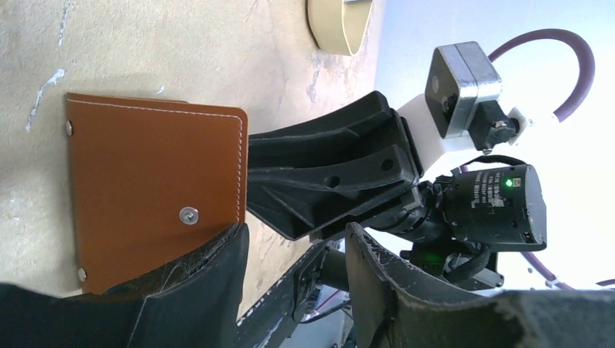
How much distance separates the camera from point (270,75)? Use a full sentence.
The depth of point (270,75) is 29.5 cm.
Looking at this photo, what's the depth of point (534,123)? Use a full sentence.
In this image, the depth of point (534,123) is roughly 16.9 cm.
Which is nearest the camera out of point (167,193) and point (510,188)? Use a full sentence.
The nearer to the camera, of point (167,193) and point (510,188), is point (167,193).
Does point (310,188) appear deeper in the image than point (148,312)? Answer yes or no.
Yes.
Checking: how far is point (145,79) from my camera right now? Use a full sentence.
Point (145,79) lies at roughly 17.5 cm from the camera.
